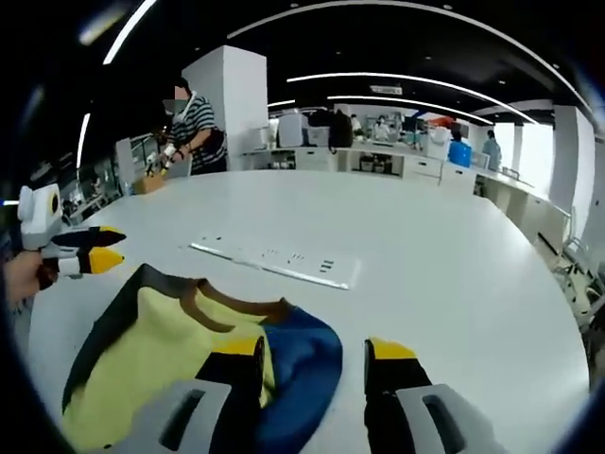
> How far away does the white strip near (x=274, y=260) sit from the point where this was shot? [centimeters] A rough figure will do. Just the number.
28
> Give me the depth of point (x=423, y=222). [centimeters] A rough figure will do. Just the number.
37
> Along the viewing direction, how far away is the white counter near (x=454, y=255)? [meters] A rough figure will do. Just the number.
0.27
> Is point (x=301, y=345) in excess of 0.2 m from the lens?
no
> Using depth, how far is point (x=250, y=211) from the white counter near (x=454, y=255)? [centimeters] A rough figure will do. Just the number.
43
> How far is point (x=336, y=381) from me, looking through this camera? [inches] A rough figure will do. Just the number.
5
